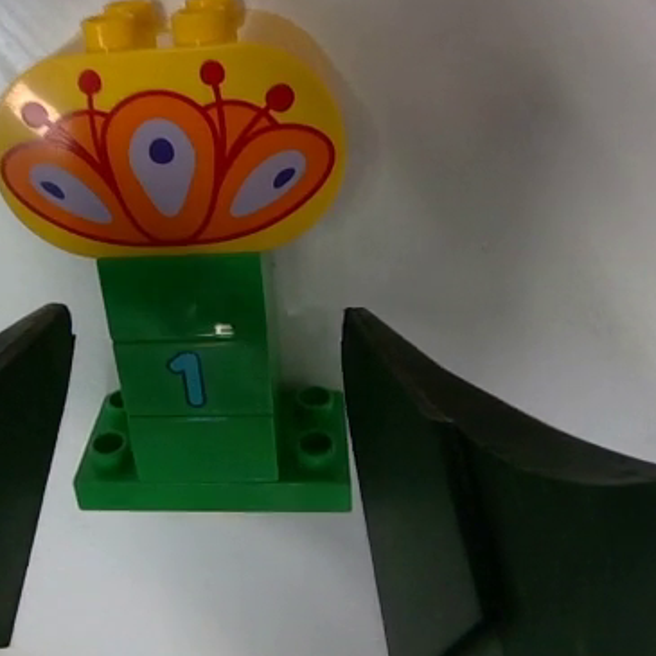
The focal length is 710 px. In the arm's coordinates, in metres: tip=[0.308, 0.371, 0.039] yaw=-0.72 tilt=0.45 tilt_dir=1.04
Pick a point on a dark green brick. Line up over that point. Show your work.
Dark green brick: pixel (187, 380)
Spot straight below the gripper: (203, 320)
Gap right in the image ≈ -0.002 m
Gap up in the image ≈ -0.007 m
Image right, in the arm's axes = (cos(yaw), sin(yaw)) = (cos(-0.72), sin(-0.72)) = (0.752, -0.659)
Image up, in the arm's axes = (-sin(yaw), cos(yaw)) = (0.659, 0.752)
Move = gap right × image right + gap up × image up = -0.002 × (0.752, -0.659) + (-0.007) × (0.659, 0.752) = (-0.006, -0.004) m
Target = tip + move = (0.308, 0.371) + (-0.006, -0.004) = (0.302, 0.367) m
Length of the move = √((-0.006)² + (-0.004)²) = 0.007 m
Lined up before the move (within 0.02 m)? 0.007 < 0.02, so yes
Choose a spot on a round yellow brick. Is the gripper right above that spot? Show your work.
Round yellow brick: pixel (166, 153)
Spot straight below the gripper: (203, 320)
Gap right in the image ≈ -0.004 m
Gap up in the image ≈ 0.041 m
Image right, in the arm's axes = (cos(yaw), sin(yaw)) = (cos(-0.72), sin(-0.72)) = (0.752, -0.659)
Image up, in the arm's axes = (-sin(yaw), cos(yaw)) = (0.659, 0.752)
Move = gap right × image right + gap up × image up = -0.004 × (0.752, -0.659) + 0.041 × (0.659, 0.752) = (0.024, 0.033) m
Target = tip + move = (0.308, 0.371) + (0.024, 0.033) = (0.332, 0.404) m
Length of the move = √(0.024² + 0.033²) = 0.041 m
Lined up (within 0.02 m)? 0.041 ≥ 0.02, so no
